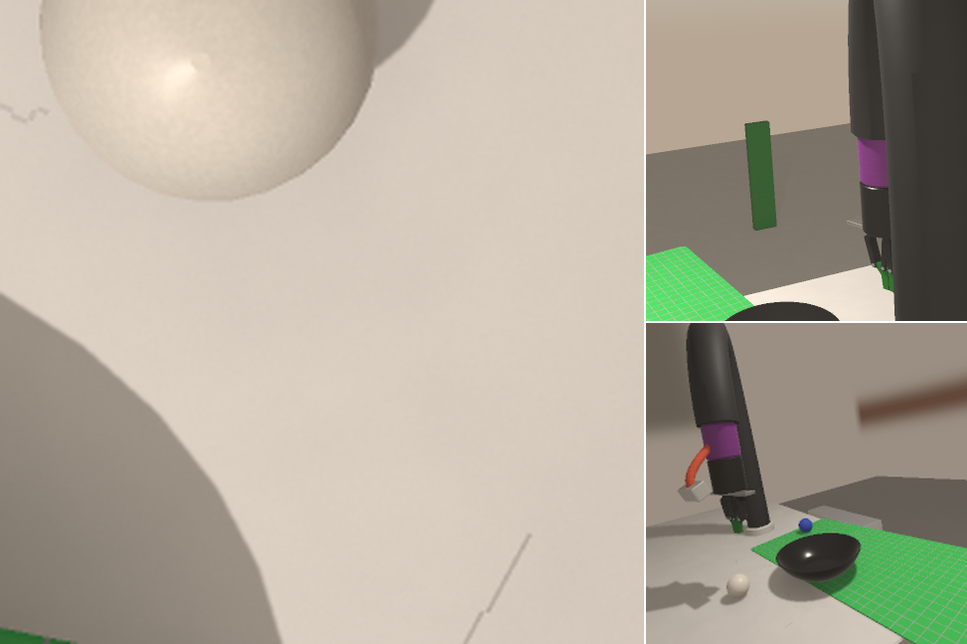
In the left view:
From the lens, the ball at (209,26) is about 146mm away.
Relative to the camera, the surface at (383,63) sits at a depth of 188mm.
The direct distance between the surface at (341,623) and the surface at (487,560) works out to 25mm.
